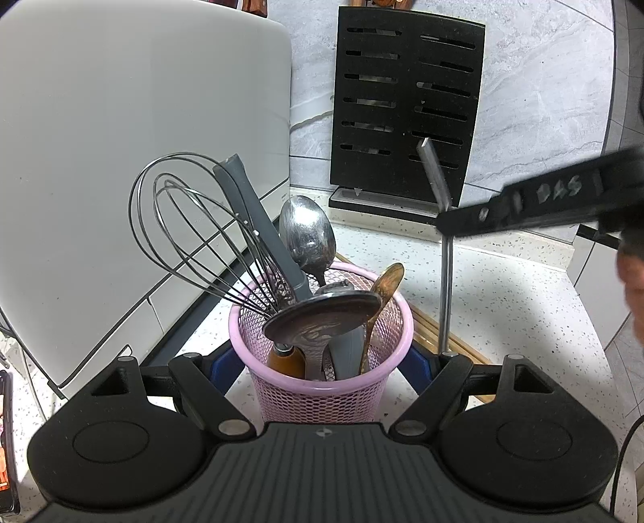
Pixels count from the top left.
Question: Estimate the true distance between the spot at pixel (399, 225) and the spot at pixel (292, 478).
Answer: 37.6 centimetres

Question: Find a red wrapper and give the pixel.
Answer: not found

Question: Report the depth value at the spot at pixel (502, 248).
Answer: 36.3 centimetres

